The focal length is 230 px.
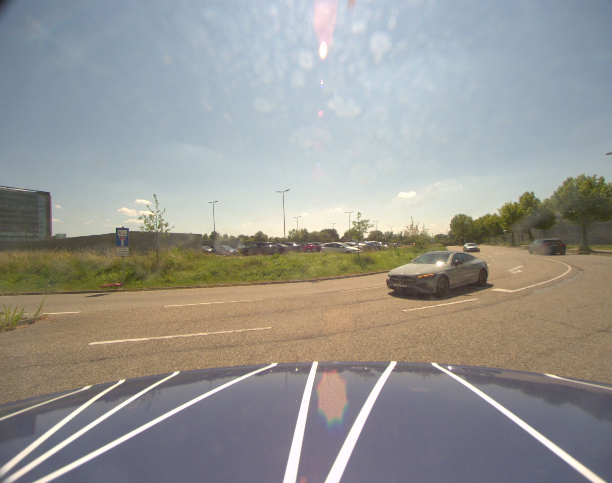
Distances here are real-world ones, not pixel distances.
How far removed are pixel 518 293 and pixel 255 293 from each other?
9935mm

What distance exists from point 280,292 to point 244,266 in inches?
194

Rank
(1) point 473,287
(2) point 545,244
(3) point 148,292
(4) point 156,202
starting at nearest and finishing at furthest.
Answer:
(1) point 473,287 → (3) point 148,292 → (4) point 156,202 → (2) point 545,244

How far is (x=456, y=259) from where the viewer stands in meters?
8.02

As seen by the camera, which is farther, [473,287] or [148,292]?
[148,292]

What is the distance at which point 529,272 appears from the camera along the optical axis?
12672mm

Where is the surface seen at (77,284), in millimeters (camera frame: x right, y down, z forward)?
(-11749, 2221, 12404)

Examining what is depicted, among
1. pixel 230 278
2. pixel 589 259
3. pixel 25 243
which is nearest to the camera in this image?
pixel 230 278

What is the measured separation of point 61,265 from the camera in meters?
14.0

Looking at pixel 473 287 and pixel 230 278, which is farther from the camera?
pixel 230 278

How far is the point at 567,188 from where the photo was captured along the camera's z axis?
21.7 metres

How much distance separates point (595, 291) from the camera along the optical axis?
7.46m

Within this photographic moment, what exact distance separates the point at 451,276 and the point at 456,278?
1.44 ft

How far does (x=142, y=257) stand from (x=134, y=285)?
623 centimetres

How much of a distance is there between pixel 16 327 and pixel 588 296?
609 inches

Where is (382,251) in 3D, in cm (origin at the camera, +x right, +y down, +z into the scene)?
(923, 116, 2735)

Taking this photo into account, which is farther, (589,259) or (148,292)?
(589,259)

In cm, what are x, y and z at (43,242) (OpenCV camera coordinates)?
(-2843, 13, 2641)

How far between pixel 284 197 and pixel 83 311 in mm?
31885

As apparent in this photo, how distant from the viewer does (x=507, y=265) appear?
53.8 feet

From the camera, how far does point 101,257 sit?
16818 mm

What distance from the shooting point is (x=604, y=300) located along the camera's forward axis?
6.20 m

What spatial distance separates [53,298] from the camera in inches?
422
